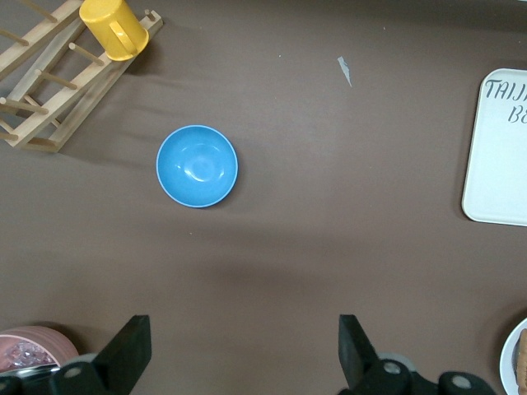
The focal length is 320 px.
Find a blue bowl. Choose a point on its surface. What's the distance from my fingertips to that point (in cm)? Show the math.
Where the fingertips would meet: at (246, 321), depth ~ 16.4 cm
Blue bowl: at (196, 167), depth ~ 55.9 cm
Ahead = object depth - fingertip depth = 55.9 - 16.4 = 39.5 cm
Right of the fingertips ~ -11.2 cm
Down from the fingertips ~ -12.1 cm
Straight-line distance = sqrt(ahead**2 + right**2 + down**2) = sqrt(39.5**2 + (-11.2)**2 + (-12.1)**2) = 42.8 cm
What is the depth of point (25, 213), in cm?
58.9
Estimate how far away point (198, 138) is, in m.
0.541
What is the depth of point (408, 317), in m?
0.588
